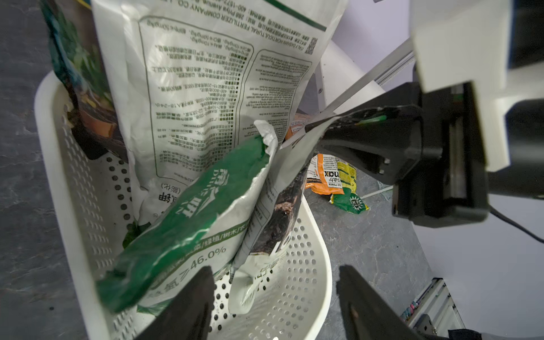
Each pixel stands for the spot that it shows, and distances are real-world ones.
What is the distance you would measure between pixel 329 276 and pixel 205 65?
244 mm

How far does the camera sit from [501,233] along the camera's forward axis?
21.13 inches

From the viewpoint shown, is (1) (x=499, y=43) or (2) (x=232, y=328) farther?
(2) (x=232, y=328)

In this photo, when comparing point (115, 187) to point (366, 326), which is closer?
point (366, 326)

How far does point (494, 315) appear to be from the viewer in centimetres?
55.6

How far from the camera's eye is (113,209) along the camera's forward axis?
0.729 feet

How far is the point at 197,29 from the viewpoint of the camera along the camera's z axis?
114 millimetres

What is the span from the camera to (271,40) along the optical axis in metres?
0.148

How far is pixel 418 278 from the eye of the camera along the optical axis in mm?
566

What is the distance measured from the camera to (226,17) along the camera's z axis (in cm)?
11.9

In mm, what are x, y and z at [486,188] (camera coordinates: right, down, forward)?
(104, 10, 93)

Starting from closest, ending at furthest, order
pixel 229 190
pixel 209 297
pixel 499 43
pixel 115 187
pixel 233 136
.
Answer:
1. pixel 499 43
2. pixel 209 297
3. pixel 229 190
4. pixel 233 136
5. pixel 115 187

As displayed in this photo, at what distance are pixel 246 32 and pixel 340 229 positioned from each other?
424 mm

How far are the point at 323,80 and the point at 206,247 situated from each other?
9.93 inches

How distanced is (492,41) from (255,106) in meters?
0.158

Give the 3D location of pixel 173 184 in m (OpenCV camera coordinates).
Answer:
(-0.096, 0.015, 0.183)

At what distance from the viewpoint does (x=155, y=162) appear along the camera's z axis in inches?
6.27
